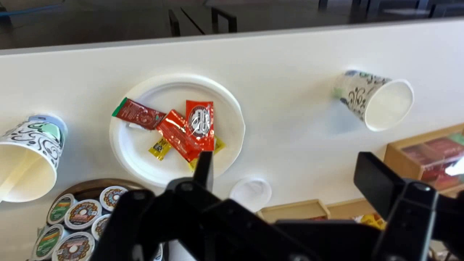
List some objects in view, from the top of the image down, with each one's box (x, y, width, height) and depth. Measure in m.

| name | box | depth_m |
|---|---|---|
| patterned paper cup | [333, 70, 81, 62] | 0.450 |
| white paper plate | [109, 74, 136, 113] | 0.447 |
| red snack packet | [112, 98, 54, 32] | 0.405 |
| red snack packet | [186, 100, 29, 51] | 0.443 |
| red snack packet | [156, 109, 45, 53] | 0.446 |
| patterned paper cup | [0, 115, 67, 87] | 0.322 |
| wooden box | [384, 124, 80, 69] | 0.570 |
| yellow candy packet | [148, 137, 23, 24] | 0.460 |
| white plastic lid | [230, 178, 42, 34] | 0.582 |
| round brown tray | [54, 178, 91, 24] | 0.449 |
| white plastic lid | [99, 186, 29, 26] | 0.435 |
| white plastic lid | [47, 194, 30, 31] | 0.420 |
| white plastic lid | [65, 199, 37, 31] | 0.397 |
| wooden box | [257, 199, 73, 24] | 0.630 |
| white plastic lid | [32, 224, 37, 37] | 0.366 |

